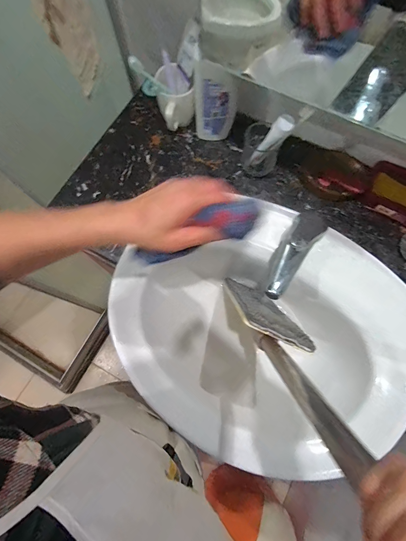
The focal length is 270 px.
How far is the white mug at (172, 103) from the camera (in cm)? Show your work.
Edges: (165, 66), (169, 129)
True span ≈ 13.9 cm
Span in the image = √((169 − 165)² + (129 − 66)²) = 63 px
Depth = focal length × true span / span in the image = 270 × 13.9 / 63 = 59.6 cm
